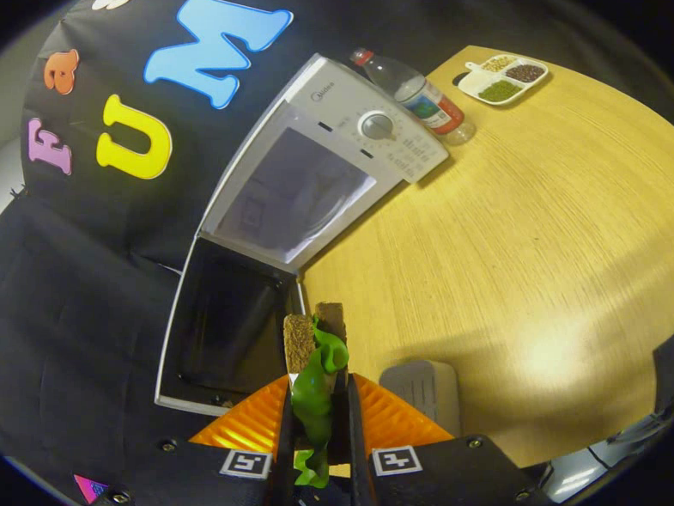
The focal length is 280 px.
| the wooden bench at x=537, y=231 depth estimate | 23.2 centimetres. |
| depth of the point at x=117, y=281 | 86.5 centimetres. |
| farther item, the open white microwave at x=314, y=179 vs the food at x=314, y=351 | The open white microwave. |
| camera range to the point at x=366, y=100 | 28.1 centimetres. |
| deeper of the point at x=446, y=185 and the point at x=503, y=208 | The point at x=446, y=185. |
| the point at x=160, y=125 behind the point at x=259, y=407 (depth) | 50.9 centimetres. |
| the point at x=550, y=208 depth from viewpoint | 22.4 centimetres. |
